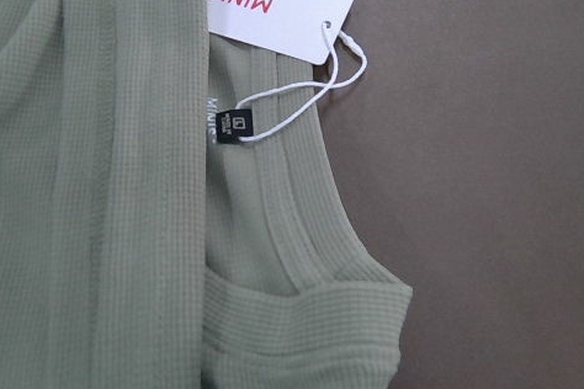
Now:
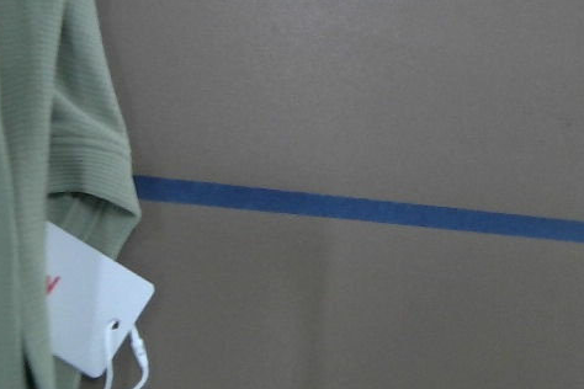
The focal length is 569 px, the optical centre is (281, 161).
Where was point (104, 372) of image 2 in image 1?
[328, 64]
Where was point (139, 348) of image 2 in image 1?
[351, 41]
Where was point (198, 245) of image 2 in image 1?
out of view
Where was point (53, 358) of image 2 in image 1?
[283, 58]
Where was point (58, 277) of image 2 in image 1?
[271, 0]
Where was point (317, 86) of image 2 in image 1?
out of view
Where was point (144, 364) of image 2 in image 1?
[360, 53]
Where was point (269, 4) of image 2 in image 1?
out of view
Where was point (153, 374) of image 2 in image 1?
[371, 60]
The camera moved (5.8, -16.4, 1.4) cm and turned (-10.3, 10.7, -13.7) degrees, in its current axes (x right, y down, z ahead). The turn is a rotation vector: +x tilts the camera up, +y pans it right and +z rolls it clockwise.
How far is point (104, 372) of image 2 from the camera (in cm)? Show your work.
Match in image 1: (328, 64)
Lens distortion: small
With the camera's turn undone = (328, 64) rotated by (10.3, -10.7, 13.7) degrees = (257, -43)
Parallax in y = -43 - 372 = -415 px
Pixels from centre = -43 - 161 = -204 px
Depth = (focal length × move down - pixels from centre × move ahead) / parallax = (569 × (-16.4) - (-204) × 1.4) / (-415) = (-9331.6 - (-285.6)) / (-415) = -9046 / (-415) = 21.8 cm
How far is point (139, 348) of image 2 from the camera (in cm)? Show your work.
Match in image 1: (351, 41)
Lens distortion: small
With the camera's turn undone = (351, 41) rotated by (10.3, -10.7, 13.7) degrees = (286, -60)
Parallax in y = -60 - 348 = -408 px
Pixels from centre = -60 - 161 = -221 px
Depth = (focal length × move down - pixels from centre × move ahead) / parallax = (569 × (-16.4) - (-221) × 1.4) / (-408) = (-9331.6 - (-309.4)) / (-408) = -9022.2 / (-408) = 22.1 cm
